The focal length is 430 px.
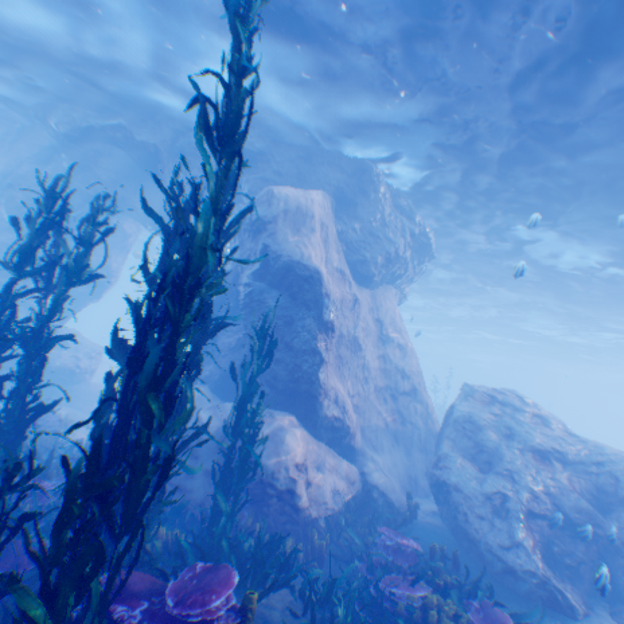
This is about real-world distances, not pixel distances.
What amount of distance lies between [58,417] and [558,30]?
19.9 m

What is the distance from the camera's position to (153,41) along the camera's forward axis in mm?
13054

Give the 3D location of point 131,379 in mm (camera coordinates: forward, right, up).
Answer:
(4629, -1863, -718)

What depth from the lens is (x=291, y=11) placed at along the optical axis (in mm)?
10550

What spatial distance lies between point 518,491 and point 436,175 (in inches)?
440

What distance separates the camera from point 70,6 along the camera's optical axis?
1261 centimetres

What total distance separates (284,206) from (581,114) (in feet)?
27.7

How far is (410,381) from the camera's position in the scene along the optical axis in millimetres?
15877

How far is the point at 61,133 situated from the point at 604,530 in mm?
23112

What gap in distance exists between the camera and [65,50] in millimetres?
14775

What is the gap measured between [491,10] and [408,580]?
11469 mm

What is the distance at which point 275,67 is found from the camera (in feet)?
41.6

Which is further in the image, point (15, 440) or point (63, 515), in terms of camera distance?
point (15, 440)

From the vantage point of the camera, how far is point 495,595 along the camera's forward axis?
8.39m

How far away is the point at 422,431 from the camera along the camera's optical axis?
1504cm

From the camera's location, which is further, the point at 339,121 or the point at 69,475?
the point at 339,121

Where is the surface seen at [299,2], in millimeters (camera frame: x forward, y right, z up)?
(10212, -243, 7126)

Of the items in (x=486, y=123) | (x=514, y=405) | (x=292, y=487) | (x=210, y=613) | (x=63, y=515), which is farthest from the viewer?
(x=514, y=405)

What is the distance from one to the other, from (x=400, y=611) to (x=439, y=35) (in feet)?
39.0

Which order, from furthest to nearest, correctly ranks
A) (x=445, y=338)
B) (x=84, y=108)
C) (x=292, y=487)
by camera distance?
(x=445, y=338) → (x=84, y=108) → (x=292, y=487)

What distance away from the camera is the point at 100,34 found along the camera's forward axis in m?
13.5

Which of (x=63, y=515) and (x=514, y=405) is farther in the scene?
(x=514, y=405)

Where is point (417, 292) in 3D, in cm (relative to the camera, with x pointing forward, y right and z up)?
(3477, 878, 155)
